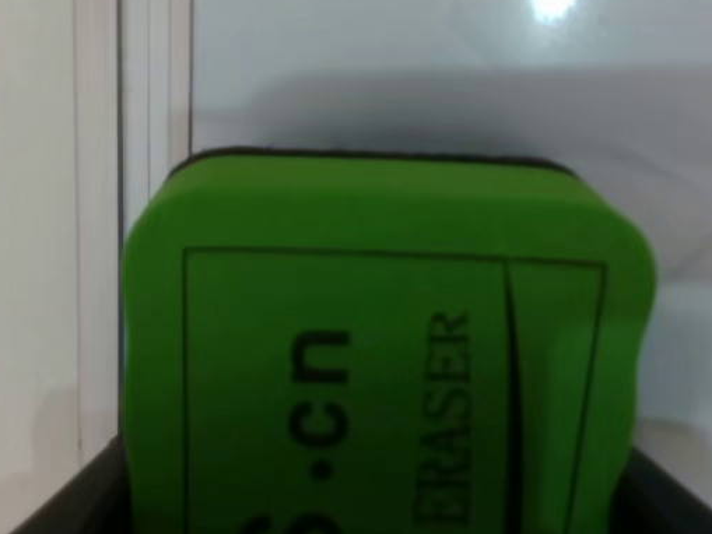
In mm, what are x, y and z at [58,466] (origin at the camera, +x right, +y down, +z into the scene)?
(-54, 36, 156)

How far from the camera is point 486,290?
89 millimetres

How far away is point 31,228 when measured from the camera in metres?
0.143

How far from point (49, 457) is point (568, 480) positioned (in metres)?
0.100

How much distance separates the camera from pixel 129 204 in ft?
0.461

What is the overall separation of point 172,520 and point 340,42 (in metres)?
0.074

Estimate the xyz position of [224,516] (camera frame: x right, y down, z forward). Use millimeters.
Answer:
(-14, 27, 94)

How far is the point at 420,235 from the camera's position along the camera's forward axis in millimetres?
88

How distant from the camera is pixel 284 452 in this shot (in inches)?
3.64

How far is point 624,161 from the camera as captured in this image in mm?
132

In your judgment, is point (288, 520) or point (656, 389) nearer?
point (288, 520)

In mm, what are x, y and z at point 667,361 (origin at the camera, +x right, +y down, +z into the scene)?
(51, 15, 141)

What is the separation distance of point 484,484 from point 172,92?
78 mm

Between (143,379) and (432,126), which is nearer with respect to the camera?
(143,379)

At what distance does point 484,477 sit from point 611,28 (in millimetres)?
71

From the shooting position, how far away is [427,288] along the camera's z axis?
8.9cm

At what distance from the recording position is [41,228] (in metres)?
0.143

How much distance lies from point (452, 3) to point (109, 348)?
8.1cm

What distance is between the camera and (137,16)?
5.18 inches

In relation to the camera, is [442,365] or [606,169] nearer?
[442,365]
